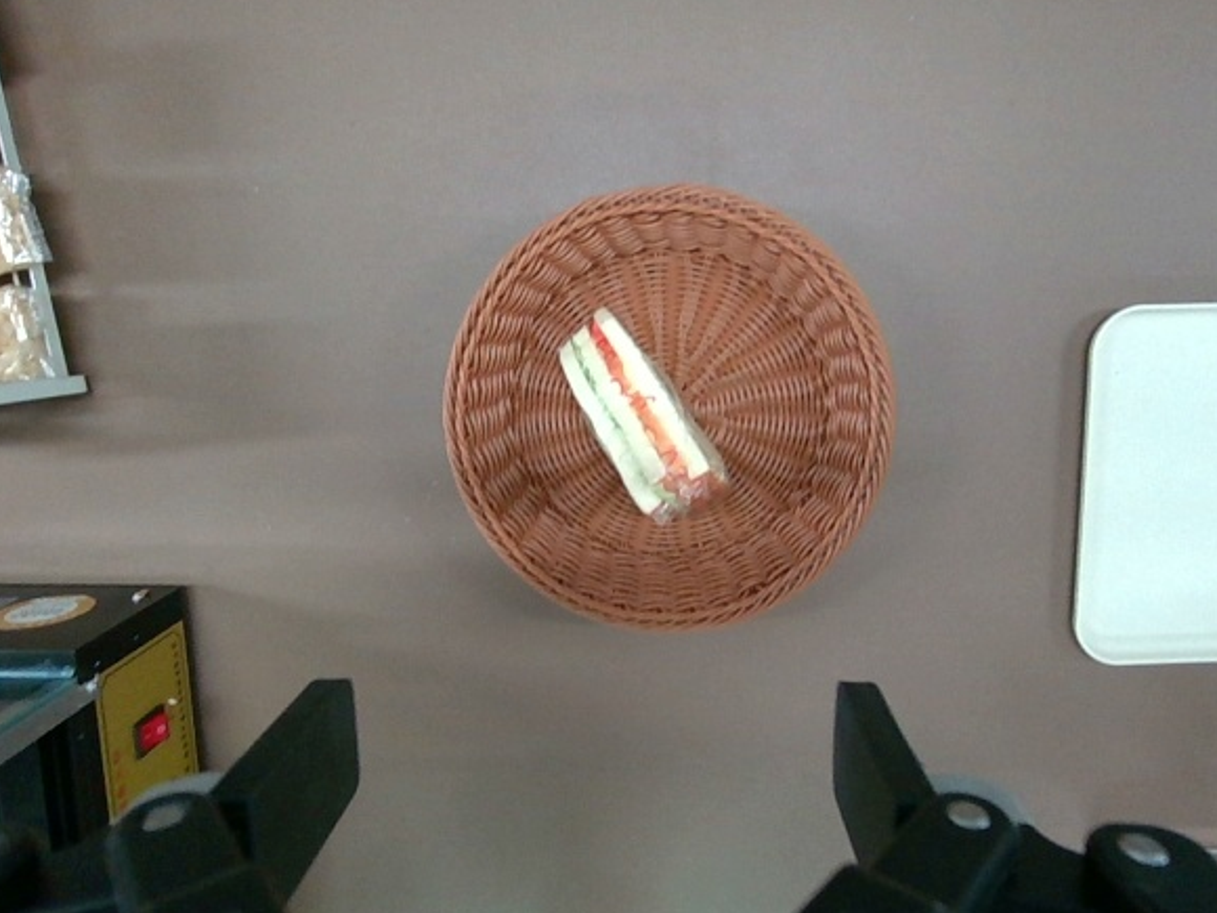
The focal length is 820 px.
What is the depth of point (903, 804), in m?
0.112
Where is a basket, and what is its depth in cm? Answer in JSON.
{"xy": [825, 338], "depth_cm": 54.5}
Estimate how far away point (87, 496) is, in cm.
59.8
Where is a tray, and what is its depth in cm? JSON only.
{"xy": [1213, 487], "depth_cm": 58.5}
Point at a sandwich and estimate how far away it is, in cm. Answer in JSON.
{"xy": [641, 420], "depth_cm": 48.6}
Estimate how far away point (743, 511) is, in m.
0.580
